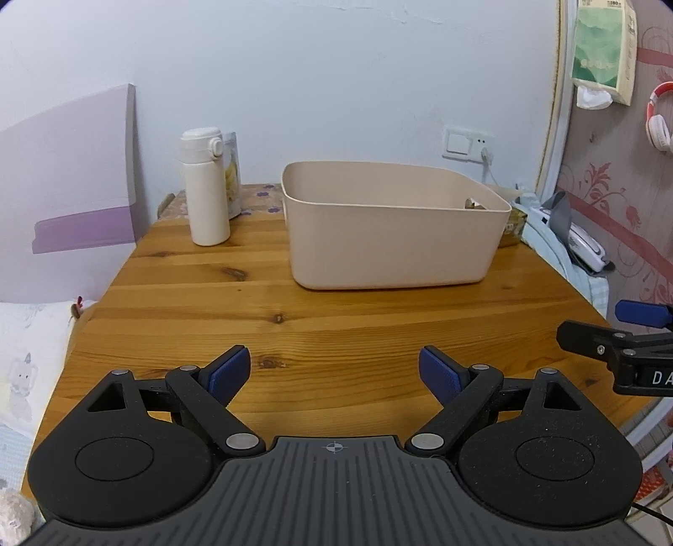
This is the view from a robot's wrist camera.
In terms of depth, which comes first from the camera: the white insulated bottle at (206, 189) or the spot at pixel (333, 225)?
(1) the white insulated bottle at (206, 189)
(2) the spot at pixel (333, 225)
(2)
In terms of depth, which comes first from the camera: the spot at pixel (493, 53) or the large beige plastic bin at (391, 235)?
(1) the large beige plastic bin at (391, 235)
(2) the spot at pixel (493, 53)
(1)
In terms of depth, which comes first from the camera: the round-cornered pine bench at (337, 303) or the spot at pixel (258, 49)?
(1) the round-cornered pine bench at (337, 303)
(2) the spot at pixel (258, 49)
(1)
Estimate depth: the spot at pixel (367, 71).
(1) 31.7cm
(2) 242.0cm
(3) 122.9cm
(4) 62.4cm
(4)
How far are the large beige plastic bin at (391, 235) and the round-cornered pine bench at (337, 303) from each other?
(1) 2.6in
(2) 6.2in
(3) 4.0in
(3)
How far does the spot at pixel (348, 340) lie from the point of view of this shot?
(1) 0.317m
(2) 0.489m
(1)
